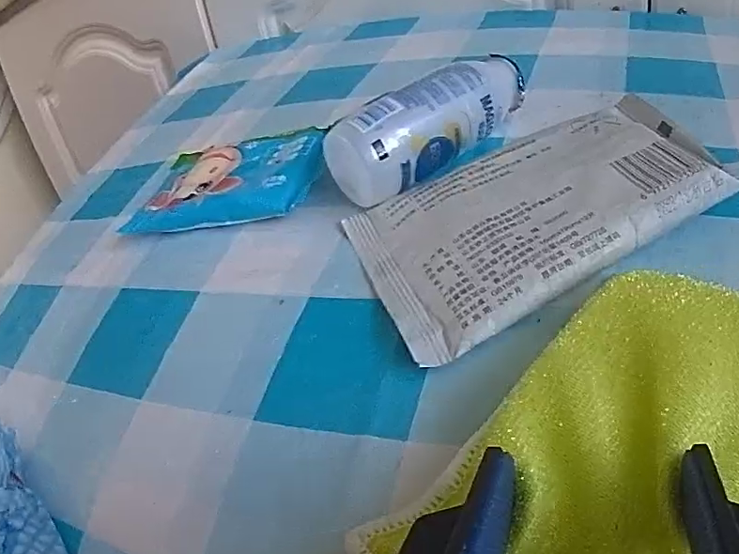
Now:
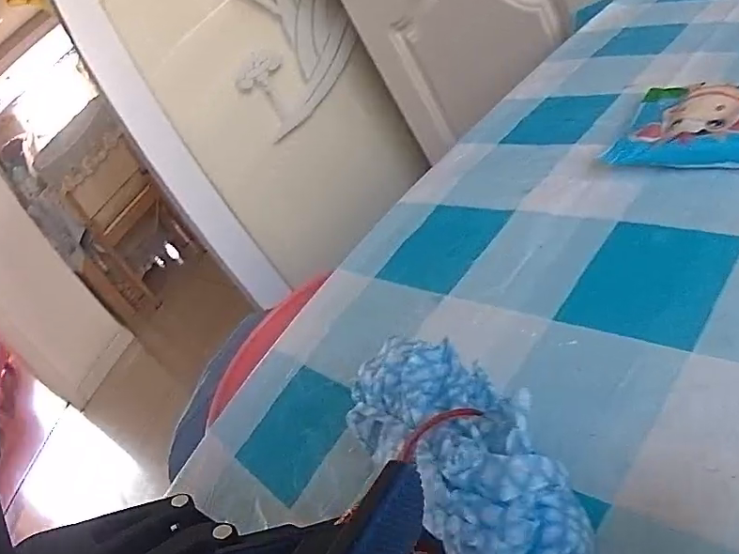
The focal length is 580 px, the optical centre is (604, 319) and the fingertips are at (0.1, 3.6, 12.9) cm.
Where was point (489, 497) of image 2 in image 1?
out of view
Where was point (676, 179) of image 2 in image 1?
[169, 243]
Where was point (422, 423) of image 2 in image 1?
out of view
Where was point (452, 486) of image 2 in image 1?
out of view
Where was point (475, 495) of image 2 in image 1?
out of view
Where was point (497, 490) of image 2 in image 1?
out of view
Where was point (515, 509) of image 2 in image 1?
out of view
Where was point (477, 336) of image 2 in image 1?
[24, 403]
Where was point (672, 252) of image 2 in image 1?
[149, 312]
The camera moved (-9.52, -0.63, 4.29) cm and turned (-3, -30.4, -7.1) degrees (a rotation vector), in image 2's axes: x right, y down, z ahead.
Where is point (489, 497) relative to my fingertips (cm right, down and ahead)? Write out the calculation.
In image 1: out of view, so can't triangulate
Estimated depth ≈ 12.1 cm
Right of the camera ≈ -2.5 cm
Down from the camera ≈ 3.9 cm
From the fingertips = (right, down, depth) − fingertips = (-2.5, 3.9, 12.1) − (0.1, 3.6, 12.9) = (-2.6, 0.3, -0.8) cm
Would the fingertips close on that exact spot? maybe
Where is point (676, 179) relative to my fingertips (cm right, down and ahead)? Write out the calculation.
In image 1: (169, 243)
Lens distortion: too large to triangulate
Estimated depth ≈ 24.7 cm
Right of the camera ≈ 3.2 cm
Down from the camera ≈ -6.1 cm
From the fingertips = (right, down, depth) − fingertips = (3.2, -6.1, 24.7) − (0.1, 3.6, 12.9) = (3.1, -9.7, 11.8) cm
Would the fingertips close on that exact spot? no
